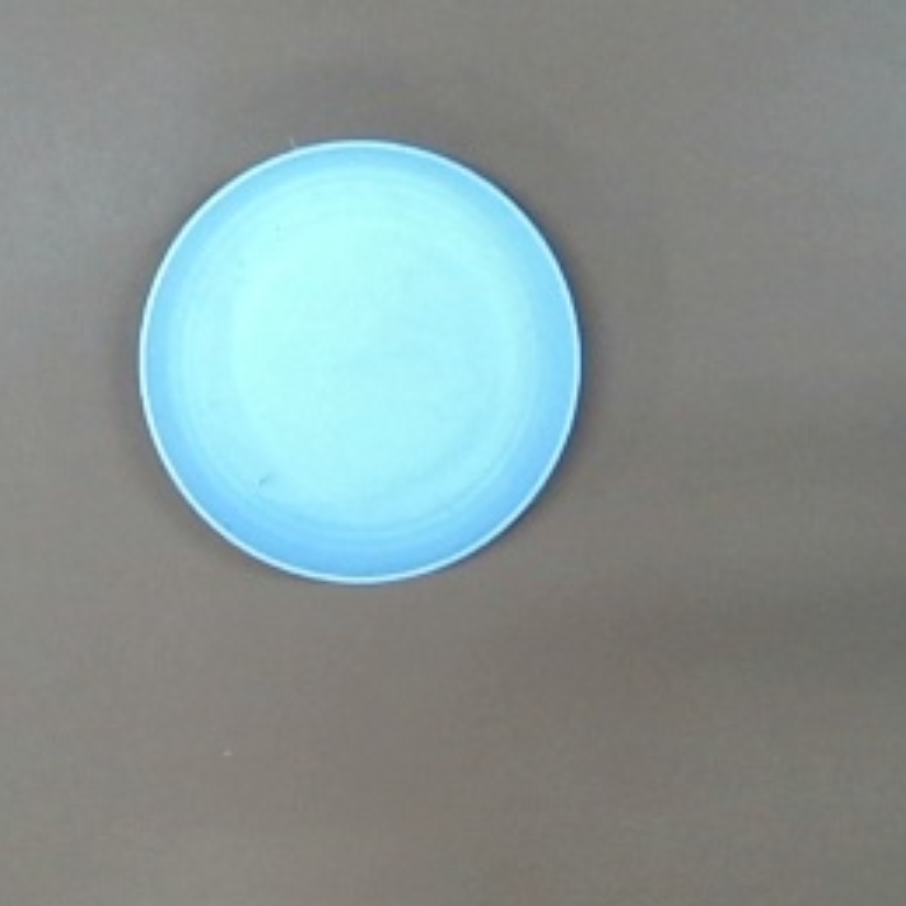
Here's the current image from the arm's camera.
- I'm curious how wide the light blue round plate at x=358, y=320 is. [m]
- ~0.198 metres
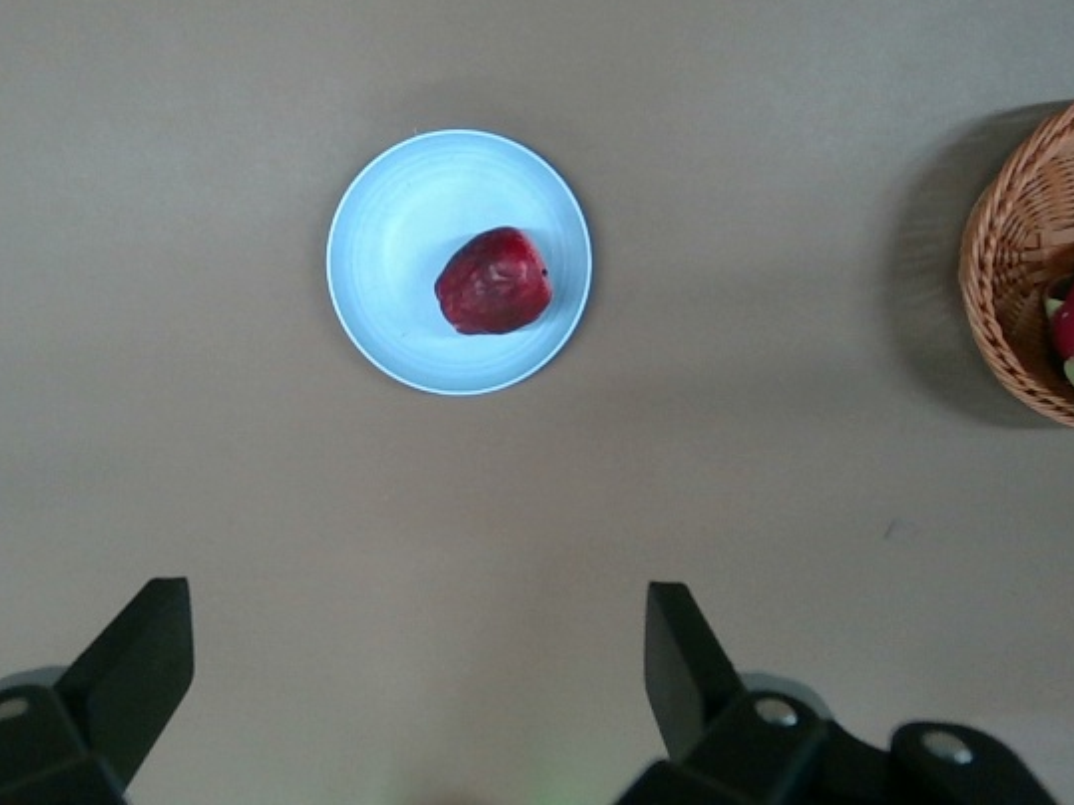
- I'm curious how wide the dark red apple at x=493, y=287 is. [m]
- ~0.079 metres
